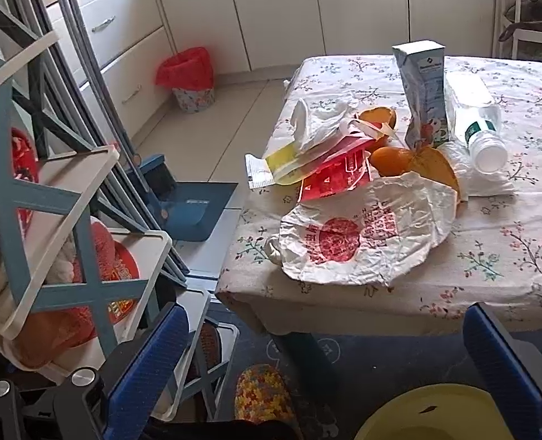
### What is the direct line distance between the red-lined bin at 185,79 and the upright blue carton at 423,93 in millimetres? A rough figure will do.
1268 mm

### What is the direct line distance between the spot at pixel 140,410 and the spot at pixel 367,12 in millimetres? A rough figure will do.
1457 mm

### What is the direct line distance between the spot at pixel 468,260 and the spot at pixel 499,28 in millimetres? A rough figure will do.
1293 mm

